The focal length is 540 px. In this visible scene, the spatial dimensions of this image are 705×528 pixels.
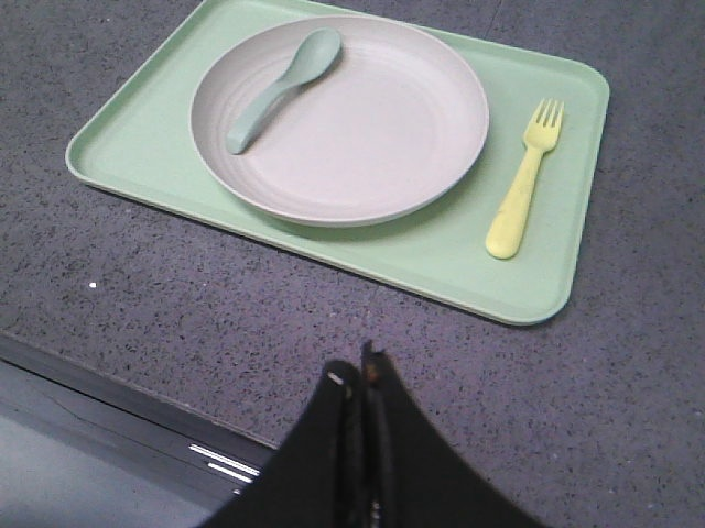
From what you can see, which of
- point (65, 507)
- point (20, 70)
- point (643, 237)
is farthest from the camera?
point (65, 507)

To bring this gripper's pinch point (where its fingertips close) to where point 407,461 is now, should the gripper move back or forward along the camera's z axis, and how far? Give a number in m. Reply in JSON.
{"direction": "back", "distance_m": 0.042}

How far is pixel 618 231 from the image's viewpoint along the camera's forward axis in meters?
0.381

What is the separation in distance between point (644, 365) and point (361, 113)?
27.2cm

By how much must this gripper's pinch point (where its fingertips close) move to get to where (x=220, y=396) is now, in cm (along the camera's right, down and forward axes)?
(-7.8, 5.3, 20.3)

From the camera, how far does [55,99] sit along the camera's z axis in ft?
1.519

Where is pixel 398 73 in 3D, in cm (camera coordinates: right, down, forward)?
(4.3, -15.5, 47.2)

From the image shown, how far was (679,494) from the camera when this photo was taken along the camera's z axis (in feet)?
0.942

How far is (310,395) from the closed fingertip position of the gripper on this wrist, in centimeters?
21.1

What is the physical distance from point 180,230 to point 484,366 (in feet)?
0.742

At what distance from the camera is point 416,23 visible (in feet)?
1.704

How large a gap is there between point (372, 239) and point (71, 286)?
204 millimetres

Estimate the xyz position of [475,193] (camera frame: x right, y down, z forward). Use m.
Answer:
(0.093, -0.043, 0.399)

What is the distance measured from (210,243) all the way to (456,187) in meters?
0.183

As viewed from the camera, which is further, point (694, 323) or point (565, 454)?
point (694, 323)

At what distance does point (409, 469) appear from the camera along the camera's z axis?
7.3 centimetres

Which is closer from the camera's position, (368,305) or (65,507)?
(368,305)

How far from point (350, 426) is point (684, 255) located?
0.361 m

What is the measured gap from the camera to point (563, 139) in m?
0.429

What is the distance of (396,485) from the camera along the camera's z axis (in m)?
0.069

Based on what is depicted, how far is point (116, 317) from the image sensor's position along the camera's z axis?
34.9 cm

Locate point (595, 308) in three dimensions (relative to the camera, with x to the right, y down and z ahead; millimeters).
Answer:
(157, 37, 348)

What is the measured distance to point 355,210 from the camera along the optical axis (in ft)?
1.275

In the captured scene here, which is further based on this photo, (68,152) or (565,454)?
(68,152)

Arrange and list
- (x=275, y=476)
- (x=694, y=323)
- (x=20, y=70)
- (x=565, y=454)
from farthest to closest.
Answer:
(x=20, y=70) → (x=694, y=323) → (x=565, y=454) → (x=275, y=476)

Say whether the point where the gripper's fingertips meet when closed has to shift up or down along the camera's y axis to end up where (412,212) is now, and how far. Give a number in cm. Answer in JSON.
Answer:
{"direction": "up", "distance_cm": 5.9}
